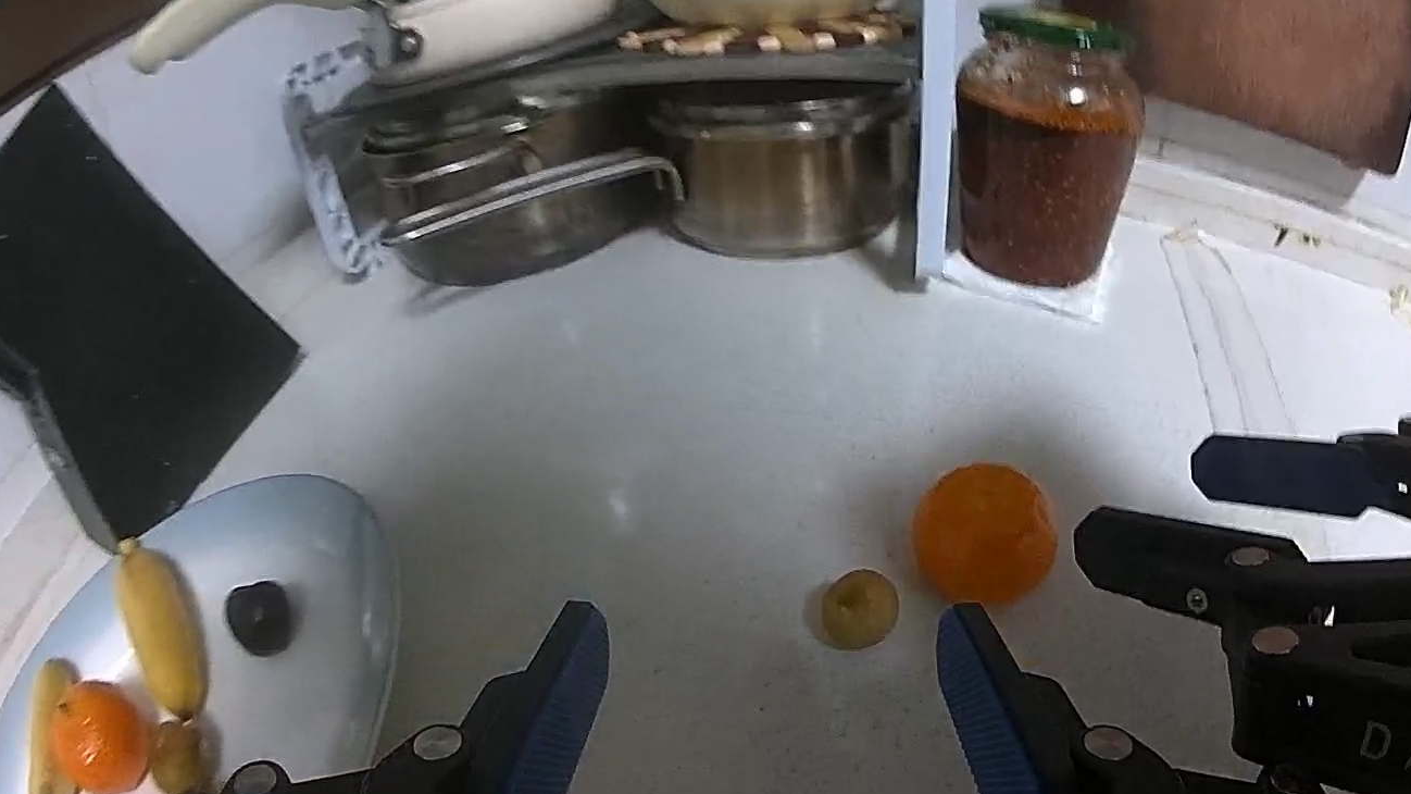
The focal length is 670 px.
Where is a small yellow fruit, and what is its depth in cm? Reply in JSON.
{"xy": [860, 610], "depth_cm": 18.8}
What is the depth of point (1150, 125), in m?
0.383
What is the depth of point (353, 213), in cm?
38.5
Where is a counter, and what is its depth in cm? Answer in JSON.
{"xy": [738, 401], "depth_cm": 28.8}
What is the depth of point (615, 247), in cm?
40.6
